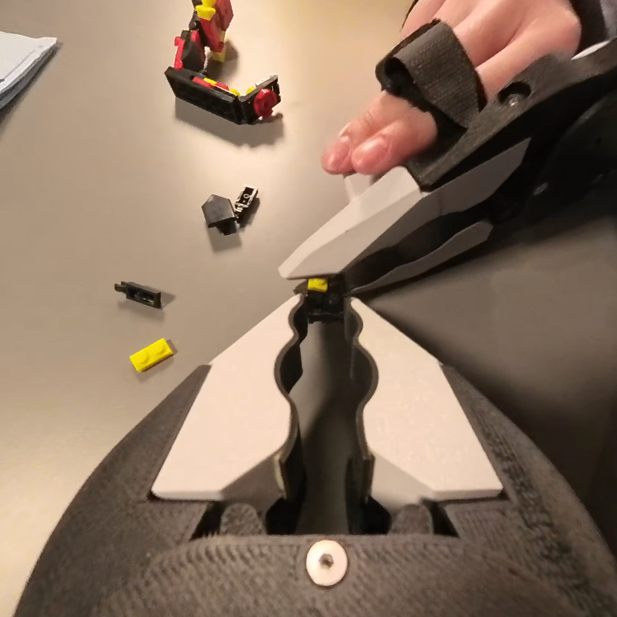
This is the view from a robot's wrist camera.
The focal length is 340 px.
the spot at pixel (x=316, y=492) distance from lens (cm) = 13.4
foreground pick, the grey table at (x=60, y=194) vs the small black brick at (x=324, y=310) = small black brick
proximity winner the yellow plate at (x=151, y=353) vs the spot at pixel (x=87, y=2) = yellow plate at (x=151, y=353)
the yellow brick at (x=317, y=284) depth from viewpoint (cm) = 14.9
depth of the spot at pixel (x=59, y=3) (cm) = 27.8
